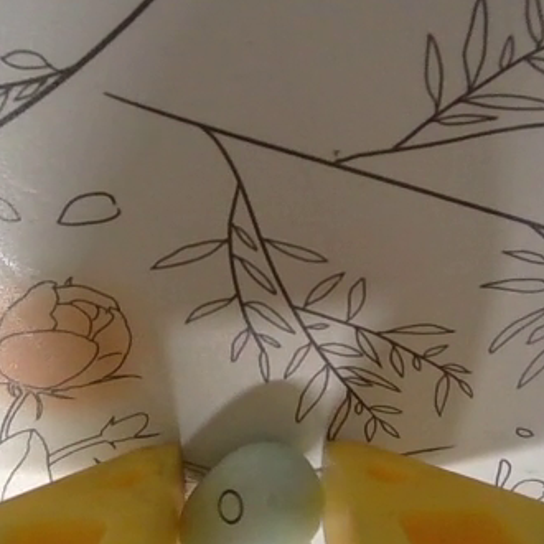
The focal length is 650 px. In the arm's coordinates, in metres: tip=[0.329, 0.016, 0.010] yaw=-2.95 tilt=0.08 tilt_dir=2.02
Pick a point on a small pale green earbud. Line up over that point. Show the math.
Small pale green earbud: at (249, 525)
Going straight down, the gripper lands at: (253, 472)
Error right in the picture: about -0.001 m
Error up in the picture: about 0.001 m
Picture right, in the arm's axes = (cos(yaw), sin(yaw)) = (cos(-2.95), sin(-2.95)) = (-0.982, -0.190)
Picture up, in the arm's axes = (-sin(yaw), cos(yaw)) = (0.190, -0.982)
Move = error right * picture right + error up * picture up = -0.001 * (-0.982, -0.190) + 0.001 * (0.190, -0.982) = (0.001, -0.001) m
Target = tip + move = (0.329, 0.016) + (0.001, -0.001) = (0.330, 0.015) m
Length of the move = sqrt(0.001^2 + (-0.001)^2) = 0.001 m
Lined up already (within 0.02 m)? 0.001 < 0.02, so yes
